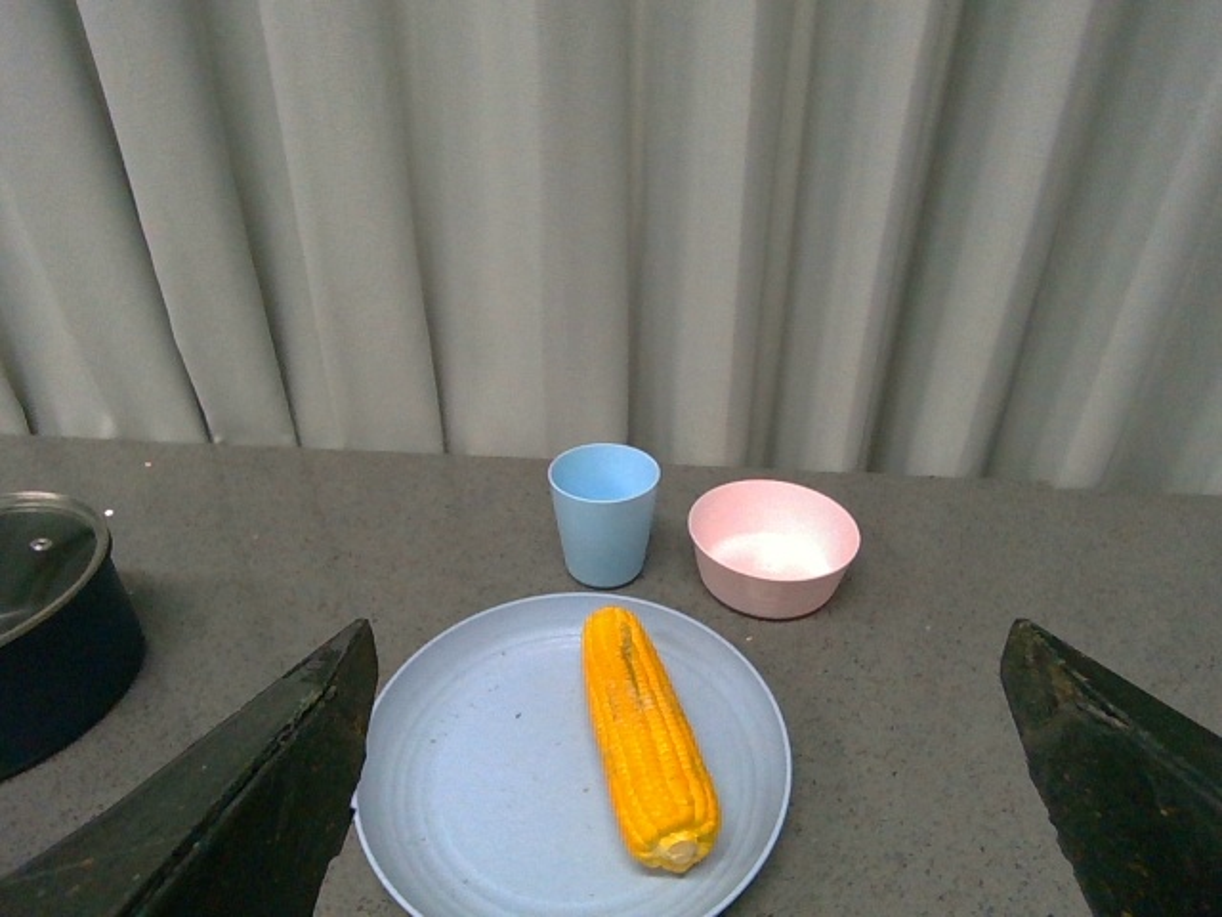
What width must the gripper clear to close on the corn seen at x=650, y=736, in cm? 4.7 cm
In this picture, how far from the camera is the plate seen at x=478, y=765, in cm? 41.5 cm
